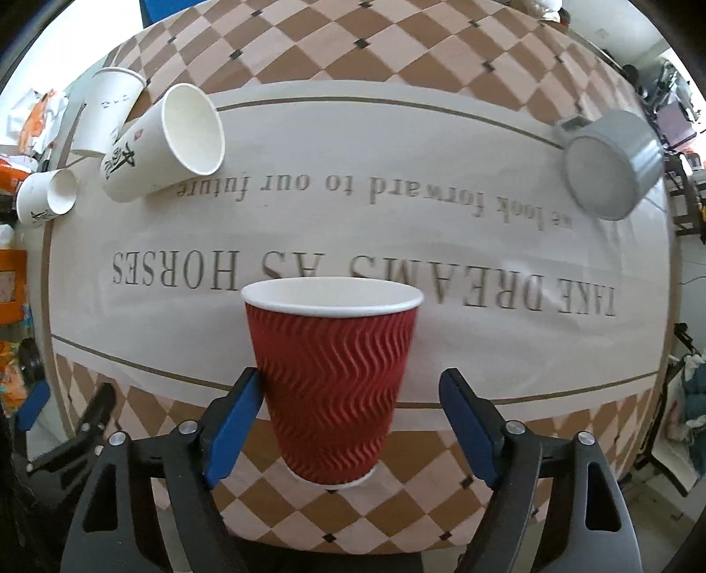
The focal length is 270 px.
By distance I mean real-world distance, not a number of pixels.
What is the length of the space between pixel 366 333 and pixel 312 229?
0.10 metres

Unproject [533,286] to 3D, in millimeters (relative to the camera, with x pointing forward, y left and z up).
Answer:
(176, -141, 10)

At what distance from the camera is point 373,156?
17.2cm

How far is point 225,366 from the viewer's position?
184mm

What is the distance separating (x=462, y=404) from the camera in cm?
9.0

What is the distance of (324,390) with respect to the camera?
0.327 feet

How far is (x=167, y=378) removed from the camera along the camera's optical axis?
0.19 m

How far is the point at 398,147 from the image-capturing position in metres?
0.17

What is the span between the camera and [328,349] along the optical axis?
9.4cm

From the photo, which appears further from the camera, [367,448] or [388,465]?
[388,465]

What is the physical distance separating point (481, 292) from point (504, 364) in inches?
2.37

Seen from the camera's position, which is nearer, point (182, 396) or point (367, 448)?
point (367, 448)

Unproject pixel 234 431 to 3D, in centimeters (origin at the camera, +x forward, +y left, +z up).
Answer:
(7.9, 4.0, -4.5)

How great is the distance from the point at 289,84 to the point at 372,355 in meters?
0.22

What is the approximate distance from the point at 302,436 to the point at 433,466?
0.14m

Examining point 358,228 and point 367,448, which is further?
point 358,228

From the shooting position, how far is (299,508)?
0.632 feet

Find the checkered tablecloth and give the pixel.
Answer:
[403, 60]

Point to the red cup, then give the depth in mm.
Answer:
(331, 388), 99 mm
